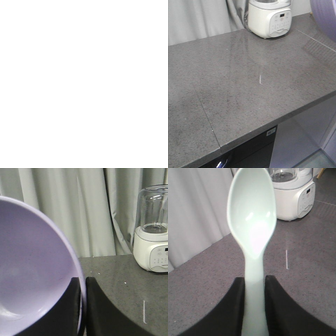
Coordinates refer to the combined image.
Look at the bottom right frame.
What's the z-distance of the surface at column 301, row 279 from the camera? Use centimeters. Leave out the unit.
56

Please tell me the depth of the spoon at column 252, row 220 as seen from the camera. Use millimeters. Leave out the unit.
140

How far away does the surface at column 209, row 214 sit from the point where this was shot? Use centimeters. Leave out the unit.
69

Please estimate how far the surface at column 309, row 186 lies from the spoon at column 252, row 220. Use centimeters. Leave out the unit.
67

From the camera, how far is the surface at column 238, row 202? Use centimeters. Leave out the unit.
13

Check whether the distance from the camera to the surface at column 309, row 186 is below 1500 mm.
Yes

